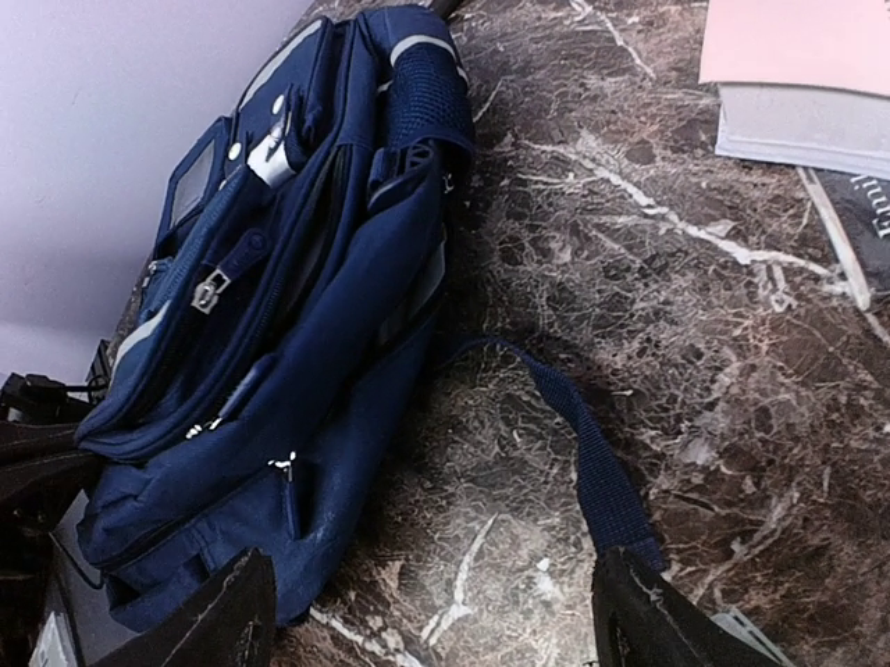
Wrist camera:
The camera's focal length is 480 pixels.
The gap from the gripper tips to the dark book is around 19.1 cm.
